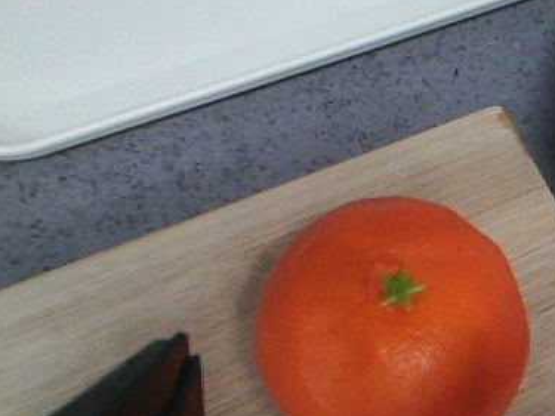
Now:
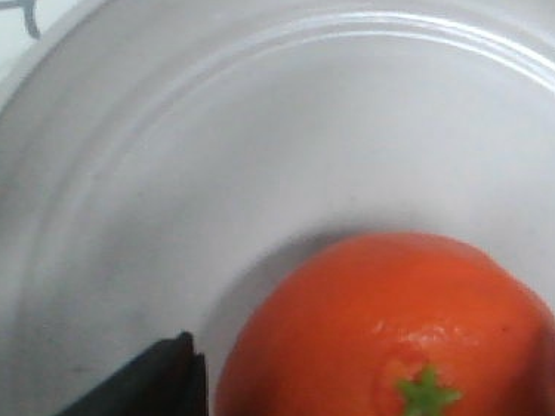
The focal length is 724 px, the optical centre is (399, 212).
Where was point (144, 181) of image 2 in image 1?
out of view
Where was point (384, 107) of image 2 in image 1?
out of view
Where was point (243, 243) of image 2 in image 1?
out of view
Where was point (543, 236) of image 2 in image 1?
out of view
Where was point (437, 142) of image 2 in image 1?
out of view
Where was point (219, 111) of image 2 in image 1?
out of view
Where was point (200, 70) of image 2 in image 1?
out of view
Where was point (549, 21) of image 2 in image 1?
out of view
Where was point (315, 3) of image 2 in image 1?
out of view
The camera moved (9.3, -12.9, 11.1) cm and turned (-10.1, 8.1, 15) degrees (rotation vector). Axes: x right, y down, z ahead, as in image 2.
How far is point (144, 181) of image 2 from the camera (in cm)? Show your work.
Same point in image 1: out of view, so can't triangulate
Estimated depth ≈ 17.1 cm
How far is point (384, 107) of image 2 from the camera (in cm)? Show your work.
Same point in image 1: out of view, so can't triangulate
Estimated depth ≈ 18.7 cm
